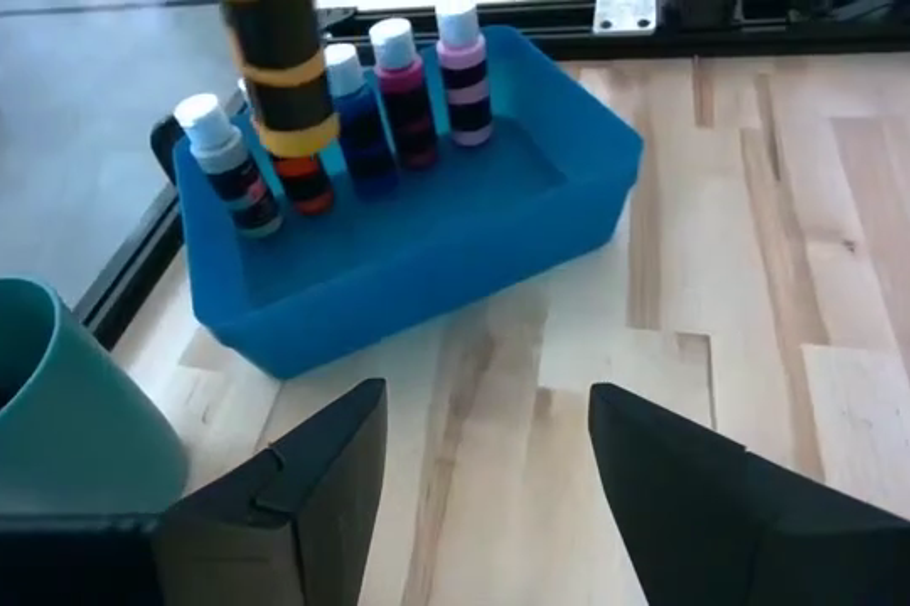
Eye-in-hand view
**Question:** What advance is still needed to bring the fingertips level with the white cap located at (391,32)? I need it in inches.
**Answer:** 11.2

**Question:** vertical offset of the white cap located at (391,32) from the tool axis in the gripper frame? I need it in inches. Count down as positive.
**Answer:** -4.0

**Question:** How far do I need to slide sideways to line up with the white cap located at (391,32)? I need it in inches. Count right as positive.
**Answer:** -1.6

